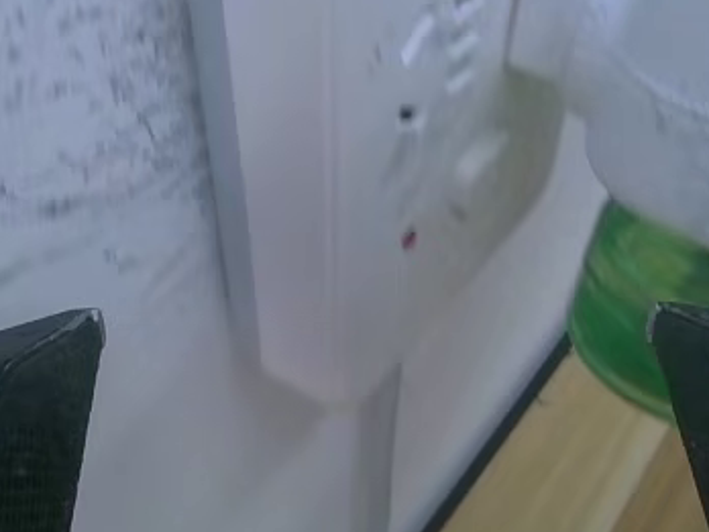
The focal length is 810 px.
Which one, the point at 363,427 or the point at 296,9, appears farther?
the point at 363,427

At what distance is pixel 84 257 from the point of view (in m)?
0.116

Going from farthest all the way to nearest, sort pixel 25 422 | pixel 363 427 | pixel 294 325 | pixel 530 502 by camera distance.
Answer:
pixel 530 502, pixel 363 427, pixel 294 325, pixel 25 422

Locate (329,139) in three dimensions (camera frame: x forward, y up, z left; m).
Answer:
(0.115, 0.018, 0.004)

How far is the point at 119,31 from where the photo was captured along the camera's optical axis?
10.4 centimetres

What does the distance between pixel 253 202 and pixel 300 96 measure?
0.076 ft

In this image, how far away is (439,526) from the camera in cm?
33.3

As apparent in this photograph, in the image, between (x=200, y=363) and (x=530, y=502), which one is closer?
(x=200, y=363)

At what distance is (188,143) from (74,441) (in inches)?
2.07

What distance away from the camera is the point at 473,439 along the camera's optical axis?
0.339 m

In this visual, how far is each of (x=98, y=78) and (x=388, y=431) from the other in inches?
7.08

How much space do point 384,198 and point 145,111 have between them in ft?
0.134

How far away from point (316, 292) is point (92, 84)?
1.98 inches

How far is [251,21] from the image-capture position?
0.356 ft

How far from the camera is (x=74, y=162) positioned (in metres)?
0.108

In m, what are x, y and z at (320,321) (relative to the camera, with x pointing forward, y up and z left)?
(0.138, -0.009, 0.006)

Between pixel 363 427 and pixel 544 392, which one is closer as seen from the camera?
pixel 363 427

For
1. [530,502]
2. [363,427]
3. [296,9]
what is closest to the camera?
[296,9]

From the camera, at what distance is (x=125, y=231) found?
12.0 centimetres

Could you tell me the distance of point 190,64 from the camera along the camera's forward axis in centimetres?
11.6

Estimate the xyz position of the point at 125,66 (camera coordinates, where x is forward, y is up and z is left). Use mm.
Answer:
(107, 27, 31)

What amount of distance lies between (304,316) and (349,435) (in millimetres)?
104

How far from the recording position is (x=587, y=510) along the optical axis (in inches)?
12.91
